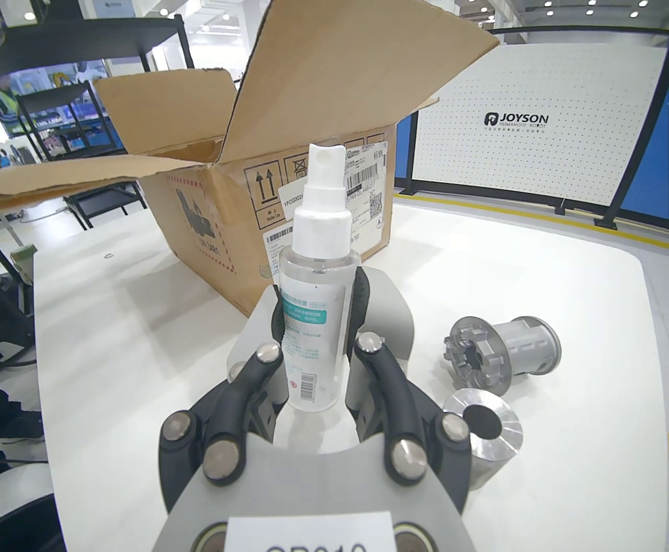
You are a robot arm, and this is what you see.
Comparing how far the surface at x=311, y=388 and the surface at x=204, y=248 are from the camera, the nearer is the surface at x=311, y=388.
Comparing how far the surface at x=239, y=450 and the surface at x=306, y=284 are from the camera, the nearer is the surface at x=239, y=450.
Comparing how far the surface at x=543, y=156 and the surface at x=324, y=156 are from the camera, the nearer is the surface at x=324, y=156.
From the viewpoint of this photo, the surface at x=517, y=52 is 147.0 cm away.
